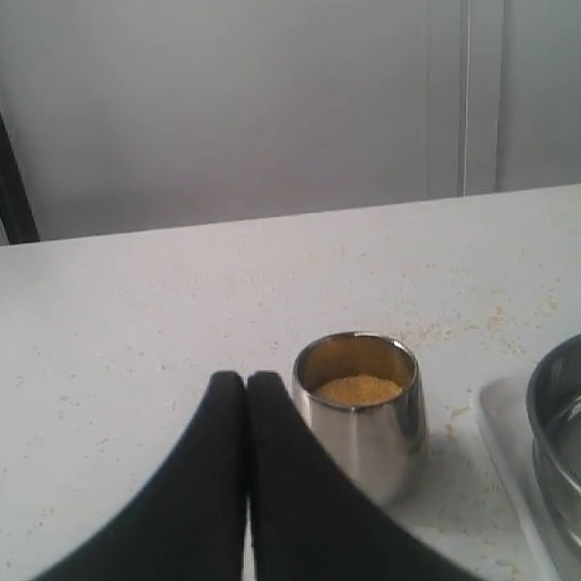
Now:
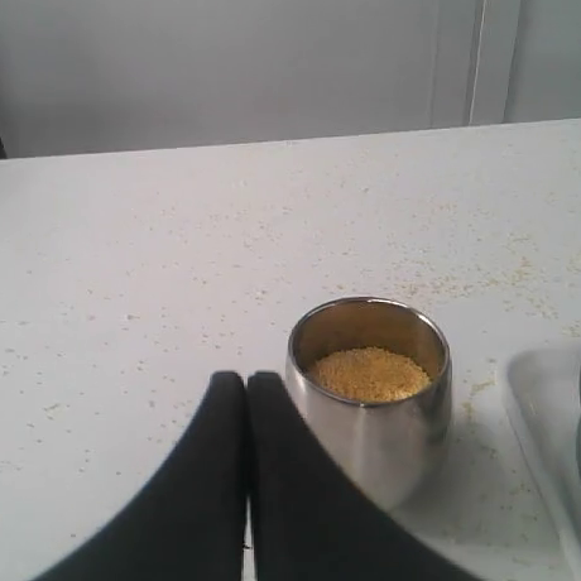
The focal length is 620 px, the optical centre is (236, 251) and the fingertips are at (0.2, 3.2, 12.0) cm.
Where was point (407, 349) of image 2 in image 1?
[388, 372]
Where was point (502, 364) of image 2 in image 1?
[475, 391]
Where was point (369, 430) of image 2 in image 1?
[360, 431]
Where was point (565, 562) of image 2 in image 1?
[524, 539]
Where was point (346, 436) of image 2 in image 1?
[343, 439]
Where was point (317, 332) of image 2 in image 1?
[317, 362]
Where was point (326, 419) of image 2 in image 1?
[326, 427]
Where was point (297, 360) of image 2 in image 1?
[302, 383]
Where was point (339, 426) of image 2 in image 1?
[337, 431]
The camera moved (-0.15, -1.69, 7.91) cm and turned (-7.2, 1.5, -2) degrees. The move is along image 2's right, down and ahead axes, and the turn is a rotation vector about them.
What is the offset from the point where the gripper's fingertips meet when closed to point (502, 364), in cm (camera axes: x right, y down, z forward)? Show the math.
In image 1: (475, 391)
Lens distortion: small
Corrected for the turn = (475, 391) rotated by (7.2, -1.5, 2) degrees = (448, 318)
Parallax in x = 448 − 502 = -54 px
Pixels from centre = 448 − 236 = 212 px
Depth = (focal length × move right − pixels from centre × move ahead) / parallax = (620 × (-0.15) − 212 × 7.91) / (-54) = (-93 − 1676.92) / (-54) = -1769.92 / (-54) = 32.8 cm
Right of the camera ≈ 13.9 cm
Down from the camera ≈ 5.9 cm
From the fingertips = (right, down, depth) − fingertips = (13.9, 5.9, 32.8) − (0.2, 3.2, 12.0) = (13.7, 2.7, 20.8) cm
Between the fingers? no
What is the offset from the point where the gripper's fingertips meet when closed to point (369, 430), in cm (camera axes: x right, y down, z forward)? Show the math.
In image 1: (360, 431)
Lens distortion: small
Corrected for the turn = (360, 431) rotated by (7.2, -1.5, 2) degrees = (335, 352)
Parallax in y = 352 − 430 = -78 px
Pixels from centre = 352 − 251 = 101 px
Depth = (focal length × move down − pixels from centre × move ahead) / parallax = (620 × (-1.69) − 101 × 7.91) / (-78) = (-1047.8 − 798.91) / (-78) = -1846.71 / (-78) = 23.7 cm
Right of the camera = (x − centre x) × depth / focal length = (369 − 236) × 23.7 / 620 = 5.1 cm
Down from the camera = (y − centre y) × depth / focal length = (430 − 251) × 23.7 / 620 = 6.8 cm
From the fingertips = (right, down, depth) − fingertips = (5.1, 6.8, 23.7) − (0.2, 3.2, 12.0) = (4.9, 3.6, 11.7) cm
Between the fingers? no
